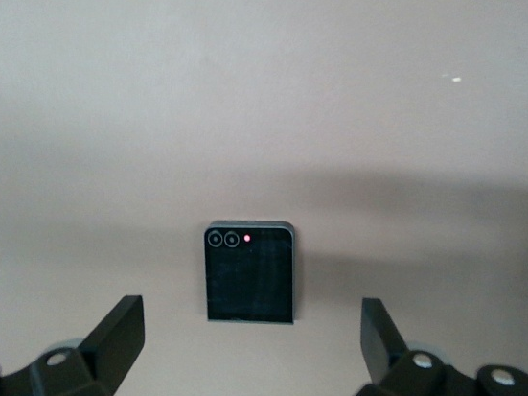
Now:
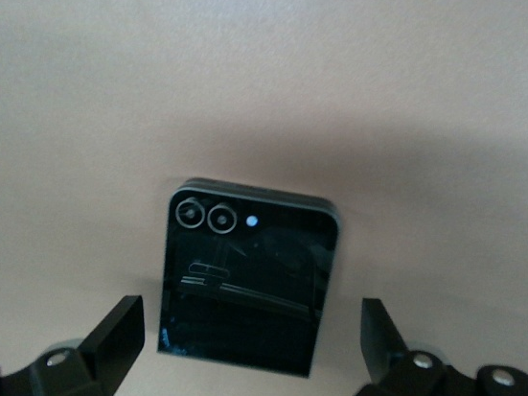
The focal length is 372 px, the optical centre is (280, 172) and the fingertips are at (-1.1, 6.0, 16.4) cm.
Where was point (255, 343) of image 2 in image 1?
[258, 303]
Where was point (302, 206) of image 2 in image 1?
[272, 227]
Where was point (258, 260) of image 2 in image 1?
[252, 259]
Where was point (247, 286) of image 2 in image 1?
[249, 274]
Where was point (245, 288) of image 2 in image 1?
[248, 275]
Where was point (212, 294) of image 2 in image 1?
[232, 280]
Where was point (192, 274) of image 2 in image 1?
[219, 271]
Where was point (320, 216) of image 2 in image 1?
[283, 230]
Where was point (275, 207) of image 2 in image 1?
[258, 229]
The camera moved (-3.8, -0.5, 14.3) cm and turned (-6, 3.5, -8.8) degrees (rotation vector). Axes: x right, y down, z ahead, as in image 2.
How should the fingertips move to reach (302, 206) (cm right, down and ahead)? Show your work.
In image 1: (272, 227)
Lens distortion: small
Corrected for the turn = (272, 227) rotated by (6, -3.5, 8.8) degrees = (244, 184)
Parallax in x = 244 - 302 = -58 px
Pixels from centre = 244 - 280 = -36 px
Depth = (focal length × move right - pixels from centre × move ahead) / parallax = (372 × (-3.8) - (-36) × 14.3) / (-58) = (-1413.6 - (-514.8)) / (-58) = -898.8 / (-58) = 15.5 cm
Right of the camera = (x - centre x) × depth / focal length = (302 - 280) × 15.5 / 372 = 0.9 cm
Down from the camera = (y - centre y) × depth / focal length = (206 - 172) × 15.5 / 372 = 1.4 cm
From the fingertips = (right, down, depth) - fingertips = (0.9, 1.4, 15.5) - (-1.1, 6.0, 16.4) = (2.0, -4.6, -0.9) cm
Is that point where the fingertips would close? no
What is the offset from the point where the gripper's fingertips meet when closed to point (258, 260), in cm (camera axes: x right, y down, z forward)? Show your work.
In image 1: (252, 259)
Lens distortion: small
Corrected for the turn = (252, 259) rotated by (6, -3.5, 8.8) degrees = (220, 212)
Parallax in y = 212 - 260 = -48 px
Pixels from centre = 212 - 172 = 40 px
Depth = (focal length × move down - pixels from centre × move ahead) / parallax = (372 × (-0.5) - 40 × 14.3) / (-48) = (-186 - 572) / (-48) = -758 / (-48) = 15.8 cm
Right of the camera = (x - centre x) × depth / focal length = (258 - 280) × 15.8 / 372 = -0.9 cm
Down from the camera = (y - centre y) × depth / focal length = (260 - 172) × 15.8 / 372 = 3.7 cm
From the fingertips = (right, down, depth) - fingertips = (-0.9, 3.7, 15.8) - (-1.1, 6.0, 16.4) = (0.2, -2.3, -0.6) cm
Is that point where the fingertips would close? no
